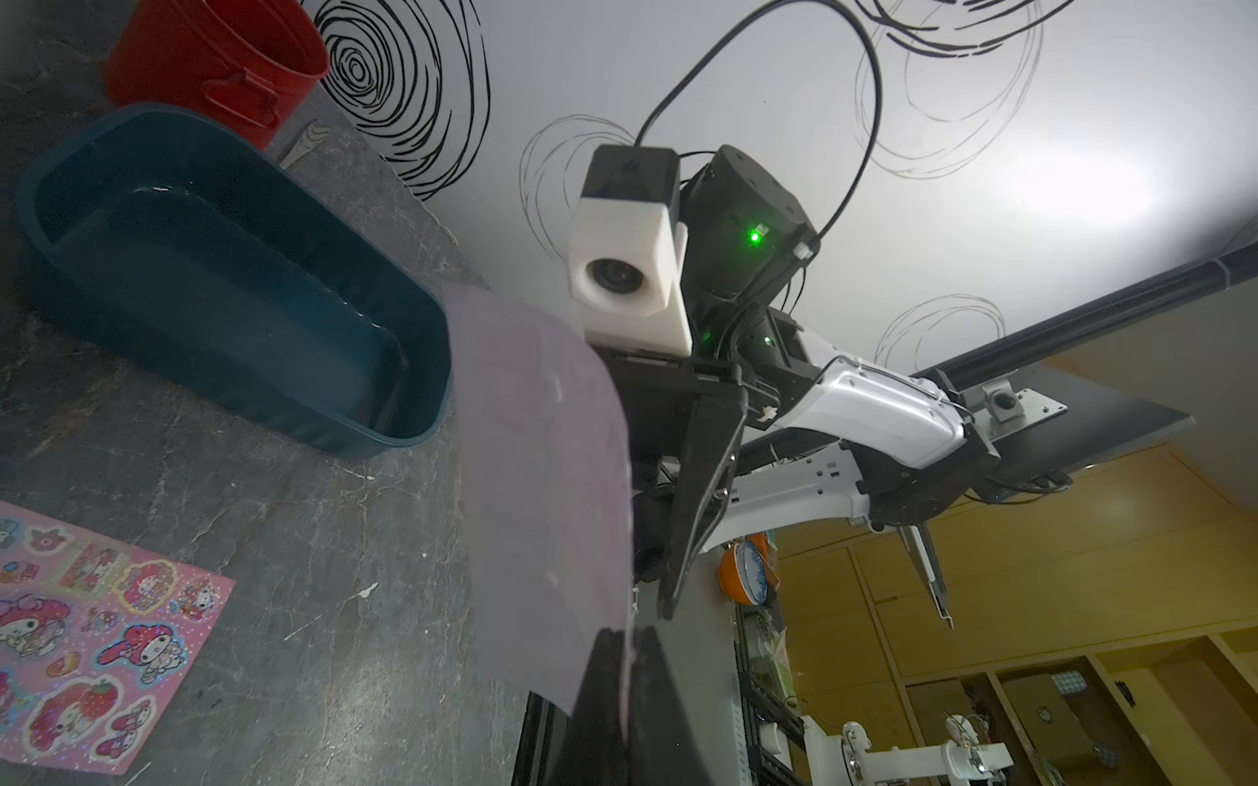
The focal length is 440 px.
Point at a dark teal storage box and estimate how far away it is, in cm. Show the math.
Pixel: (190, 260)
Edge pixels: (188, 386), (289, 178)
Size in the image = sqrt((289 - 188)^2 + (386 - 178)^2) = 231 px
Physical size ≈ 16.5 cm
Distance = focal length * physical size / size in the image = 440 * 16.5 / 231 = 31.4 cm
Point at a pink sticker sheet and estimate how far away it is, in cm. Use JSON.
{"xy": [107, 612], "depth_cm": 22.2}
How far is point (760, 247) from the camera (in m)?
0.223
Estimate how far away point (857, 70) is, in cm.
50.7
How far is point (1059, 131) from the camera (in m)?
0.525
